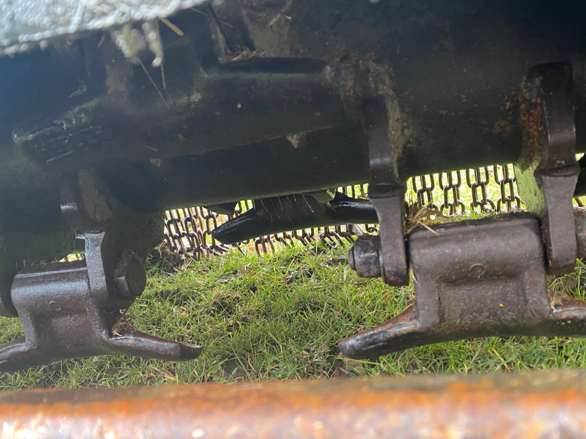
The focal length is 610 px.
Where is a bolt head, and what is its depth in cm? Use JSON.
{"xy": [366, 256], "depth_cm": 36.9}
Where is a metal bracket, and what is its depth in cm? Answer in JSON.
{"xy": [550, 161], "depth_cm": 34.7}
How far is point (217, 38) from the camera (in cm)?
32.3
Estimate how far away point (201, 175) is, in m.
0.430
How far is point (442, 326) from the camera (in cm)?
36.1
